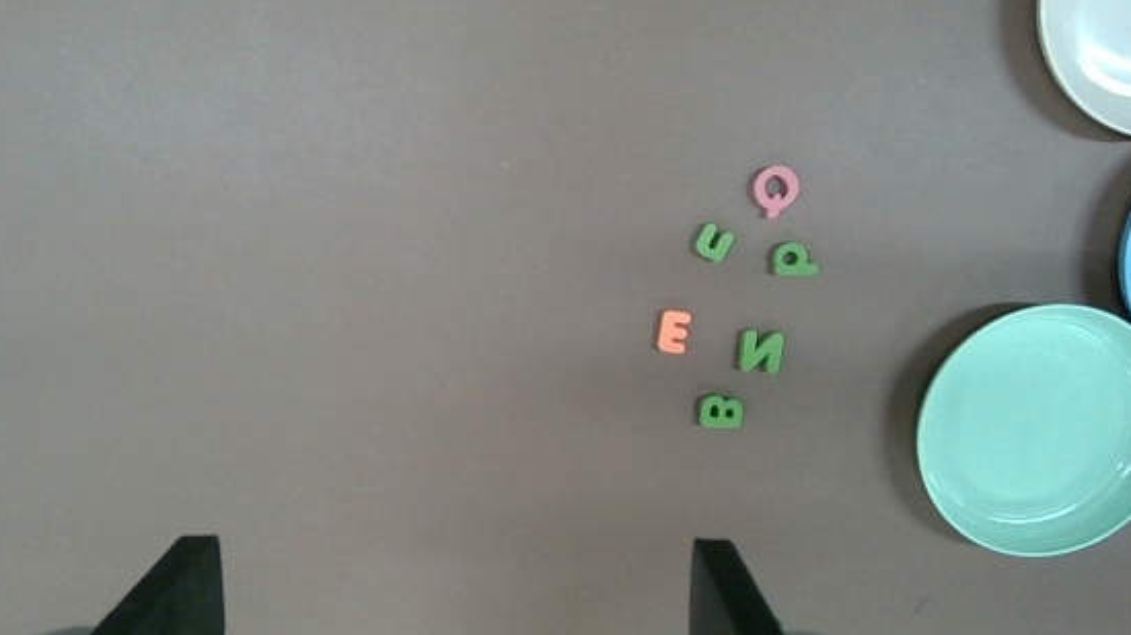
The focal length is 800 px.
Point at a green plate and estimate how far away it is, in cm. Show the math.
Position in the image: (1037, 436)
Endpoints: (1037, 307), (1037, 555)
Span in the image = 555 - 307 = 248 px
Actual span ≈ 19.7 cm
Depth = focal length * actual span / span in the image = 800 * 19.7 / 248 = 63.5 cm
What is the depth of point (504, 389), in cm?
61.8
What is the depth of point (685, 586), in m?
0.641
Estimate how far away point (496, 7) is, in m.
0.578
